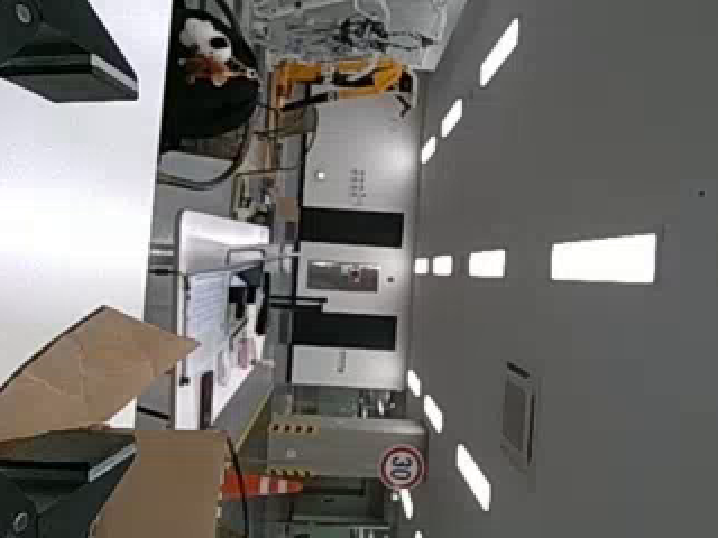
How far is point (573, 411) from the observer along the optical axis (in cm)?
332.1

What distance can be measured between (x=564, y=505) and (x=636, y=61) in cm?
295.6

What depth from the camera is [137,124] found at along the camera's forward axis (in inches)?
21.63

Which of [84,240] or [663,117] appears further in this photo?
[663,117]

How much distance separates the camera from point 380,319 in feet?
33.942

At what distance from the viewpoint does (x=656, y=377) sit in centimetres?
248.0

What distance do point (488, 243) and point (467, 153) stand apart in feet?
5.931

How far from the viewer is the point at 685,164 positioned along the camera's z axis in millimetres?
2366

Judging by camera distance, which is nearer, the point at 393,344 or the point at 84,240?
the point at 84,240

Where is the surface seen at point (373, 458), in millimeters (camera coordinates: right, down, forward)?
(247, 3175, 8115)

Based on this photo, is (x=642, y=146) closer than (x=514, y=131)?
Yes

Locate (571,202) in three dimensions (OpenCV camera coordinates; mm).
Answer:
(1591, -498, 3607)

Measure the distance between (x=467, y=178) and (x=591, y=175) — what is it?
342.3 centimetres

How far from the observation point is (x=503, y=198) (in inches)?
202.41

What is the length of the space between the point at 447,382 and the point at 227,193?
4192 millimetres

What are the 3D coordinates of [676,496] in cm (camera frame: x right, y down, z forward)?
(151.1, 108.6, 226.9)

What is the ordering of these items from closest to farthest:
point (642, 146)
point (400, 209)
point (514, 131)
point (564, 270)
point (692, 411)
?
point (692, 411)
point (642, 146)
point (564, 270)
point (514, 131)
point (400, 209)

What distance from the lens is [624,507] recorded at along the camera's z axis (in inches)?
104.91

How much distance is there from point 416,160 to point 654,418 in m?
8.292

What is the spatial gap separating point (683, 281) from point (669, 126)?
33.05 inches

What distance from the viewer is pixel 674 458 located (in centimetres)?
230.7

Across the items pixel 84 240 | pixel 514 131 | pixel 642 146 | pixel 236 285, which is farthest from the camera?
pixel 514 131

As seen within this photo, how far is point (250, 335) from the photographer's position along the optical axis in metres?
1.481
